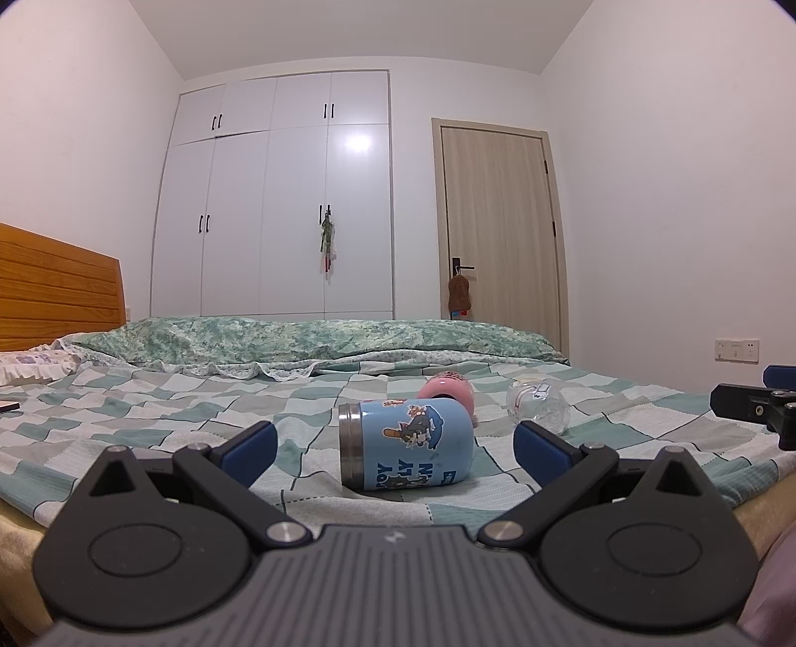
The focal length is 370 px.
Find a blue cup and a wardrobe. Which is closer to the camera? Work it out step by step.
Blue cup: at (406, 446), depth ≈ 29.4 cm
Wardrobe: at (279, 199), depth ≈ 228.0 cm
Comparison: 29.4 < 228.0
Closer to the camera: blue cup
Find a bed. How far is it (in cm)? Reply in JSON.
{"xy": [149, 413], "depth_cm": 53.8}
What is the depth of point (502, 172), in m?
2.407
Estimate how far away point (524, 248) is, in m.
2.415
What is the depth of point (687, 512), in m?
0.051
